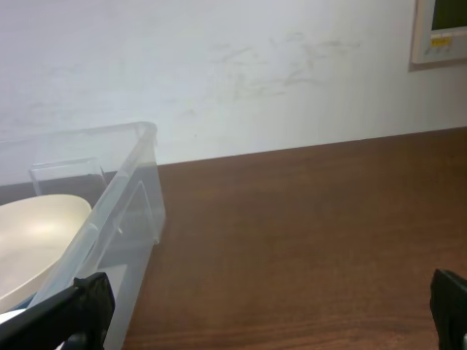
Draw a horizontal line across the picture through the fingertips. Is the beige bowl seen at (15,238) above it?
yes
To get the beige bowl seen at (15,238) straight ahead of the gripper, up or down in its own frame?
down
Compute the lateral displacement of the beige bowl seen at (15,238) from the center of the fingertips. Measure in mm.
303 to the left
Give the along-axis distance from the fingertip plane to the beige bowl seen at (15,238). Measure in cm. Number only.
23.8
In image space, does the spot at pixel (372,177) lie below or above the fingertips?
above
